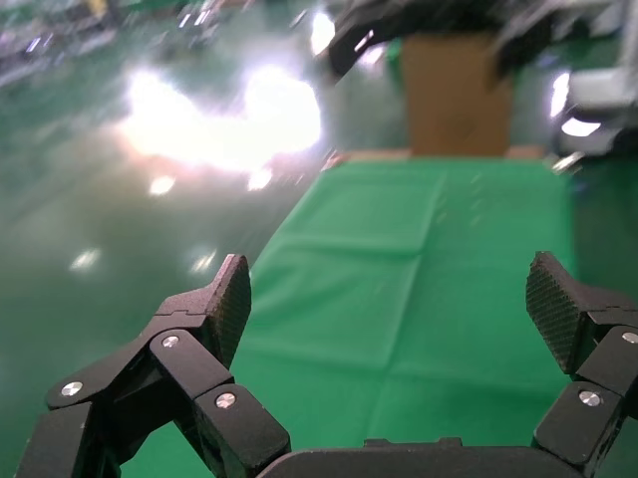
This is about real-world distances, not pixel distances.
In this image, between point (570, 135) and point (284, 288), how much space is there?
1.930 m

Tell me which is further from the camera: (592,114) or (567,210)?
(592,114)

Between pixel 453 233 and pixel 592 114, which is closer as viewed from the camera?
pixel 453 233

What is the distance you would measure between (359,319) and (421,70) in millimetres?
1146

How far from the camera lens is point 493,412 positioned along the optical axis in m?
0.541

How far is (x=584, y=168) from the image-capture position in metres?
1.956

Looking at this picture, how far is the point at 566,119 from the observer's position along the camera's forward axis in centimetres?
206.6

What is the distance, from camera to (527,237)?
78.2 cm

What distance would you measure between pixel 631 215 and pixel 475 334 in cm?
148.8

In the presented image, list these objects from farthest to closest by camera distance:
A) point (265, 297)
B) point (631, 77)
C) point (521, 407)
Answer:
point (631, 77)
point (265, 297)
point (521, 407)

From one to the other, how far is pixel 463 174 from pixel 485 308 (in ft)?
1.349

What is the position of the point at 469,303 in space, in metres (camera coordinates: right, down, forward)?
(0.247, 0.106, 0.692)

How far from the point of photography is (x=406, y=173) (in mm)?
1028

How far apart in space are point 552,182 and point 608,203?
1.121 meters

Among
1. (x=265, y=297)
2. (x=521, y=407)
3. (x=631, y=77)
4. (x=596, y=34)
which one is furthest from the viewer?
(x=596, y=34)

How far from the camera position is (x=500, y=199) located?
88.8cm

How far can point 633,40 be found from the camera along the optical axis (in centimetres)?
178.0

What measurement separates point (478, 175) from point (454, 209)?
0.483 ft

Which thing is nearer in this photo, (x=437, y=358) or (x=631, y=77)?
(x=437, y=358)

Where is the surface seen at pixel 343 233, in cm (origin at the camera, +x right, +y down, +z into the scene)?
(5.2, -1.1, 89.2)

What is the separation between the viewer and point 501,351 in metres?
0.610

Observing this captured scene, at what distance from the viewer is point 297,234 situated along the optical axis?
912 mm

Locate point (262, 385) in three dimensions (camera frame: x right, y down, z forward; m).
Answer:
(-0.081, 0.216, 0.644)
